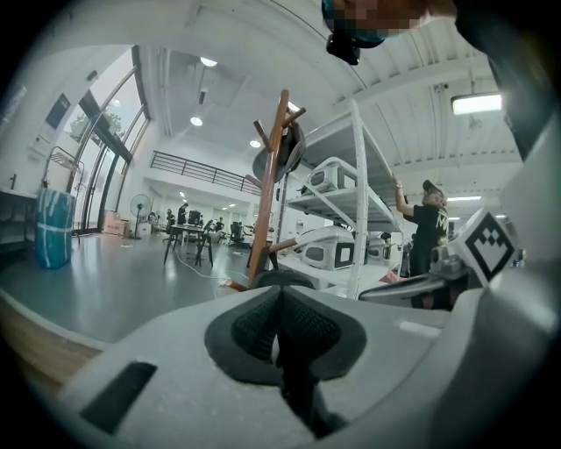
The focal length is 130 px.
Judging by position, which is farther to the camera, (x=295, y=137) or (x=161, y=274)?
(x=161, y=274)

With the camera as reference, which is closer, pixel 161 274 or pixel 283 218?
pixel 283 218

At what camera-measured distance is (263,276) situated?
0.912 feet

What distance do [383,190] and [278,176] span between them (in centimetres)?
156.5

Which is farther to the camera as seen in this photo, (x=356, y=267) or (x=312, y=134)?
(x=312, y=134)

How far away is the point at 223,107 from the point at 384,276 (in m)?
5.377

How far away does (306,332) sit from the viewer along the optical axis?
68 mm

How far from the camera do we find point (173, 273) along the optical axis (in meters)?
1.772

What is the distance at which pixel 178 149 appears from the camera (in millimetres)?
4353

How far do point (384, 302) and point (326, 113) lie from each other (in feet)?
6.752

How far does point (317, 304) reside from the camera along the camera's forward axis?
2.69 inches

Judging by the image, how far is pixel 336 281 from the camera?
52.2 cm

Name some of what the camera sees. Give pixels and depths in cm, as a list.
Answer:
- backpack (279, 279): 30.9 cm
- rack (265, 203): 34.0 cm

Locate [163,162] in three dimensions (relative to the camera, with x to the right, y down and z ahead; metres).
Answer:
(-4.734, -2.409, 4.071)

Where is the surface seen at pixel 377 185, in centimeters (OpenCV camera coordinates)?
(105.5, -39.9, 123.4)

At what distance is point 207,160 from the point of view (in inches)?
201.04

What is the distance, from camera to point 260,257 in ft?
1.025

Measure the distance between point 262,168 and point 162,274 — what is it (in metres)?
2.374
